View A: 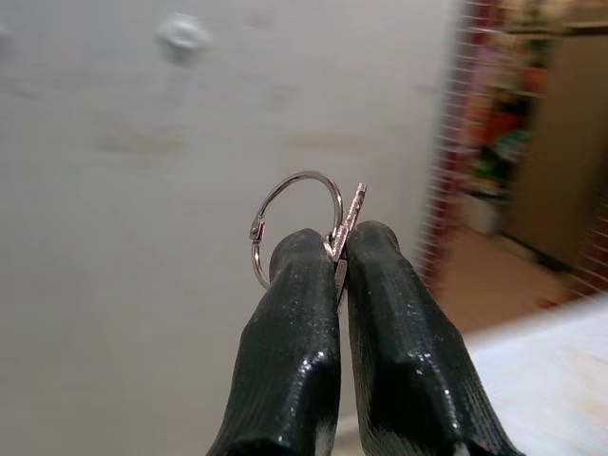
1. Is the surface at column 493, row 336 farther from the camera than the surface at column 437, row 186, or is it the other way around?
the surface at column 437, row 186
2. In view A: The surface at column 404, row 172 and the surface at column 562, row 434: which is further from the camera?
the surface at column 404, row 172
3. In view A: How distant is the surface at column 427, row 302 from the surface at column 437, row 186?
80.8 cm
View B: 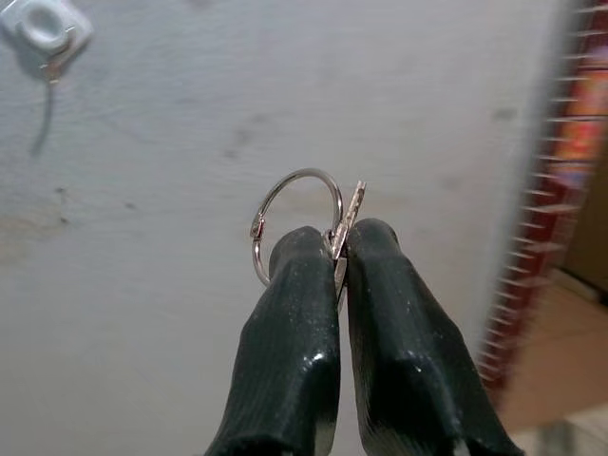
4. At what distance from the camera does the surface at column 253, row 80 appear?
32.8 cm
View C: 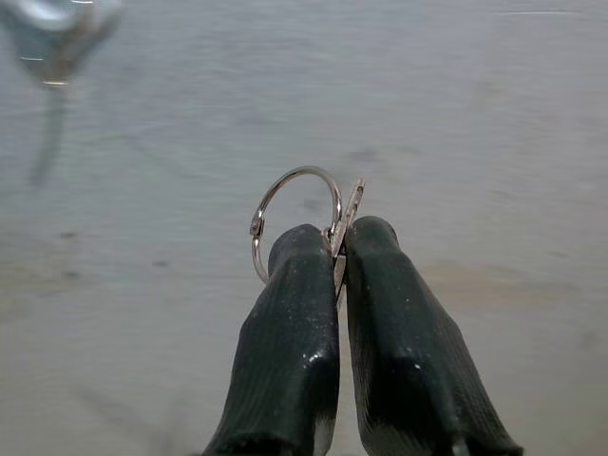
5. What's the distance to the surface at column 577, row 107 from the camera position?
21.5 cm
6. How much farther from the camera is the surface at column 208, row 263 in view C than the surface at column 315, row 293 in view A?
16.3 cm
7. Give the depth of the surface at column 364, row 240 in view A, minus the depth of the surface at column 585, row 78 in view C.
-11.9 cm
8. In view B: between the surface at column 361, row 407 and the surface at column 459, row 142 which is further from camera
the surface at column 459, row 142
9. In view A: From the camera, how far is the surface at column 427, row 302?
6.7 cm
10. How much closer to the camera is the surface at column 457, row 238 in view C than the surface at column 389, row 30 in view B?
9.9 cm
